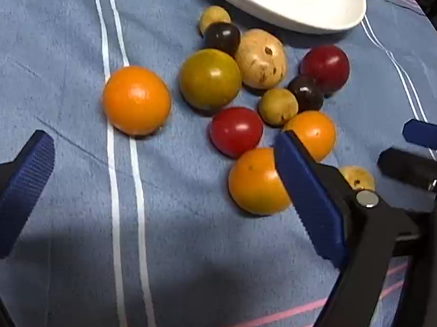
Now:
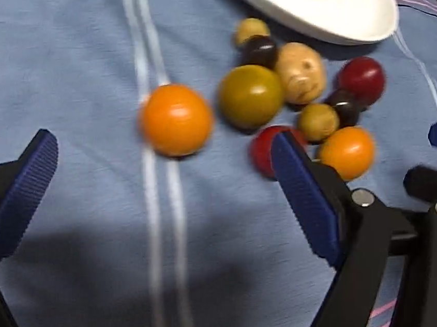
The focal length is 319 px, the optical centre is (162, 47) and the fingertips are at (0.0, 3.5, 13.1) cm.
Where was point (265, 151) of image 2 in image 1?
[224, 133]
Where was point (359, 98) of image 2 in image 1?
[321, 84]
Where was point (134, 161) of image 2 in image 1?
[96, 140]
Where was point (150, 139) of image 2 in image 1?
[111, 118]
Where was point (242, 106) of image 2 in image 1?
[201, 88]
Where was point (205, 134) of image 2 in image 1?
[164, 115]
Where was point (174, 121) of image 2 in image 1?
[133, 101]
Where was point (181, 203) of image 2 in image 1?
[142, 181]
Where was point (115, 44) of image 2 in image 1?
[82, 30]
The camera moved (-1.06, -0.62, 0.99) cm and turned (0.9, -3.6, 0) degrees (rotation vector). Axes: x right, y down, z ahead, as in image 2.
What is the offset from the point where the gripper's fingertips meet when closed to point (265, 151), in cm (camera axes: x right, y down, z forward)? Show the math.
Same point in image 1: (224, 133)
Lens distortion: too large to triangulate
Depth ~ 16.5 cm
Right of the camera ~ 5.8 cm
Down from the camera ~ 5.8 cm
Offset = (right, down, depth) - fingertips = (5.8, 5.8, 16.5) - (0.0, 3.5, 13.1) = (5.8, 2.3, 3.4) cm
Between the fingers? no
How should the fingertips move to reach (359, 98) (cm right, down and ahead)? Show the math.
Same point in image 1: (321, 84)
Lens distortion: too large to triangulate
Depth ~ 20.8 cm
Right of the camera ~ 15.1 cm
Down from the camera ~ 4.0 cm
Offset = (right, down, depth) - fingertips = (15.1, 4.0, 20.8) - (0.0, 3.5, 13.1) = (15.1, 0.5, 7.7) cm
Between the fingers? no
